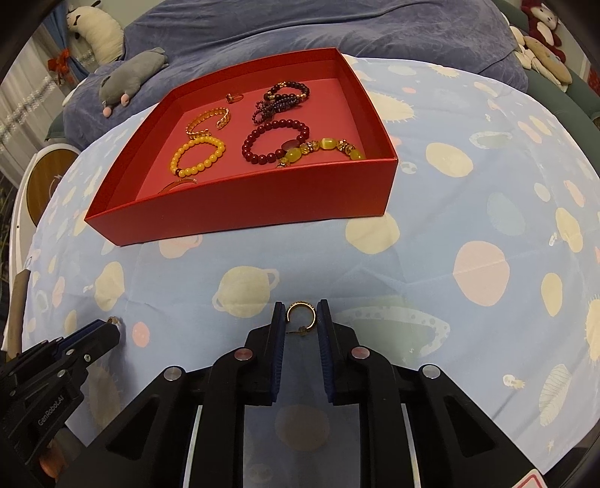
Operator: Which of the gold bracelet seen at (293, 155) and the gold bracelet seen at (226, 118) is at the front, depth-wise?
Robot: The gold bracelet seen at (293, 155)
